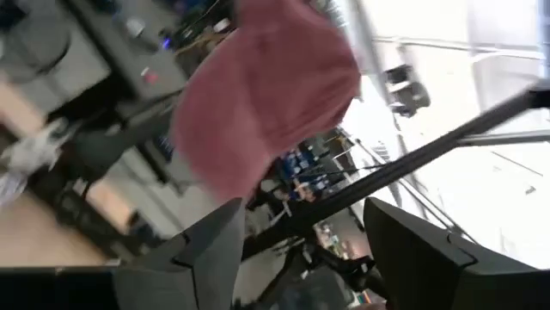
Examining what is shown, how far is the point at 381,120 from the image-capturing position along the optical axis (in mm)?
4686

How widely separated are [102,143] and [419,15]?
364.8 cm

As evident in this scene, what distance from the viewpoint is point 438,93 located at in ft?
11.579

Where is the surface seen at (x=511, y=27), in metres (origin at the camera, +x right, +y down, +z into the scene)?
(1.917, -1.068, 2.253)

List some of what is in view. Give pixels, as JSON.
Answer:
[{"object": "cloth", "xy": [257, 95]}]

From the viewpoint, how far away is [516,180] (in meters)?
2.950

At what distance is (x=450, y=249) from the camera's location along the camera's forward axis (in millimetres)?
65

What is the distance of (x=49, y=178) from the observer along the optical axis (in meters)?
0.526

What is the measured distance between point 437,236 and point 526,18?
9.797ft

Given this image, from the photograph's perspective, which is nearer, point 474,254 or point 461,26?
point 474,254

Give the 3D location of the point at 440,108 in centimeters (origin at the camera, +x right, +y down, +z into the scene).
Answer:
(213.3, -65.1, 361.3)

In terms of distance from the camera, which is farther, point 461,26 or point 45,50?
point 461,26

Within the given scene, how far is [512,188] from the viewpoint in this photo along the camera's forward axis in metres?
3.028

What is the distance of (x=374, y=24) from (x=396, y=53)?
58.8 cm

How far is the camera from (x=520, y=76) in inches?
94.21

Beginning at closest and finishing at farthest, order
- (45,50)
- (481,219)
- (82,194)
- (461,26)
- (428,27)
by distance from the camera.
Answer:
(82,194), (45,50), (461,26), (428,27), (481,219)

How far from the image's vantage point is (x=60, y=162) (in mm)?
531
